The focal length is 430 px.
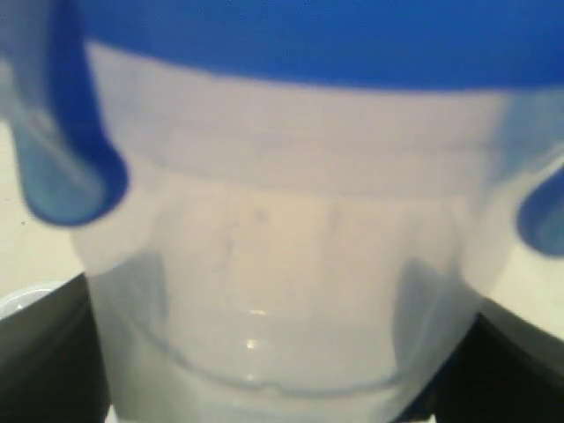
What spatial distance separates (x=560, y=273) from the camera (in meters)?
0.277

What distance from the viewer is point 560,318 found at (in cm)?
24.1

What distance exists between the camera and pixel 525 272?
0.275m

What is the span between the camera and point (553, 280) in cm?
27.0

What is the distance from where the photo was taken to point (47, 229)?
0.277 m
